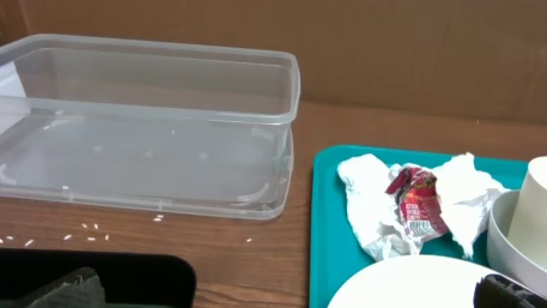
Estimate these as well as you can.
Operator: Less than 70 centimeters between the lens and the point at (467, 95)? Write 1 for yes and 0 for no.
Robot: 1
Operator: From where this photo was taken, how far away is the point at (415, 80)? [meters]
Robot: 0.582 meters
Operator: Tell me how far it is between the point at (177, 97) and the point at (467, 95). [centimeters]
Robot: 43.0 centimeters
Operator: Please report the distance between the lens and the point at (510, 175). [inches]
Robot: 17.6 inches
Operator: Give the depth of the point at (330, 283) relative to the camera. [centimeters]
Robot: 30.2 centimeters
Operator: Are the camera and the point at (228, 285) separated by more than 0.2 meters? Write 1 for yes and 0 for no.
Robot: 1
